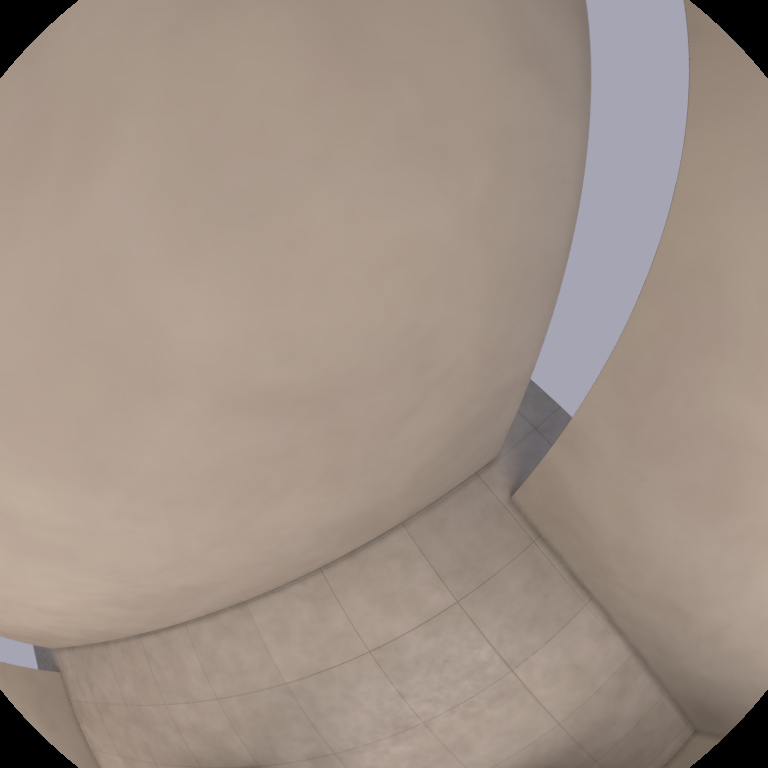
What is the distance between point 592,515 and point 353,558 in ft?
3.36

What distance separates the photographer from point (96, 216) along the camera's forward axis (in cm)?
14.3

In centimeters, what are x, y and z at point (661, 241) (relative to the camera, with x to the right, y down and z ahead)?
(47.1, -24.2, 30.0)

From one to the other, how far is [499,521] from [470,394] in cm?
84.5

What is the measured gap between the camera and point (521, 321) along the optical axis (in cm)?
65.7

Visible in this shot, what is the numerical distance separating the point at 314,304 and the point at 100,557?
78.6cm

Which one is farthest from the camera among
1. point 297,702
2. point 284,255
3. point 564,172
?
point 297,702

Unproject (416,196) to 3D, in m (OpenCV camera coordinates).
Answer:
(0.040, -0.233, 0.316)

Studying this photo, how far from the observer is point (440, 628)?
0.95 m

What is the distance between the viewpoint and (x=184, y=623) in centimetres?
95.3

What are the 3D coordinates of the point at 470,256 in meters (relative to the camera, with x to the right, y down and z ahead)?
(0.139, -0.205, 0.431)

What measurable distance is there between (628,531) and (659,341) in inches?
24.66

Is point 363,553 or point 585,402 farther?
point 363,553

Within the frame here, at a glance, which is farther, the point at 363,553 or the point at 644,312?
the point at 363,553

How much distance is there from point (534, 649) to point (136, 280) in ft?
5.44

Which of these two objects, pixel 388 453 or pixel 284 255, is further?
pixel 388 453

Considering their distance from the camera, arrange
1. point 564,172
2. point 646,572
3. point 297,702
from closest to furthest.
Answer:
point 564,172 < point 646,572 < point 297,702

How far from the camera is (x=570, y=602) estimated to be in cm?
89.7

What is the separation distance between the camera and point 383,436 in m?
0.65

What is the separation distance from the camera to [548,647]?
78.4 centimetres

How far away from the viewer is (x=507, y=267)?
0.50 m

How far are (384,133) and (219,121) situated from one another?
17.2 cm

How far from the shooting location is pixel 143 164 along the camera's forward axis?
0.473 feet
